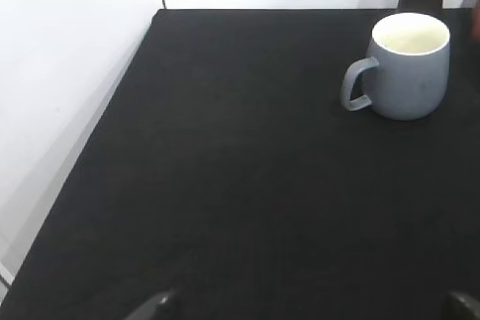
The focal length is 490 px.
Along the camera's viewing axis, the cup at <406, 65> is 47 centimeters out.
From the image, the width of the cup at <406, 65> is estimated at 8 centimeters.
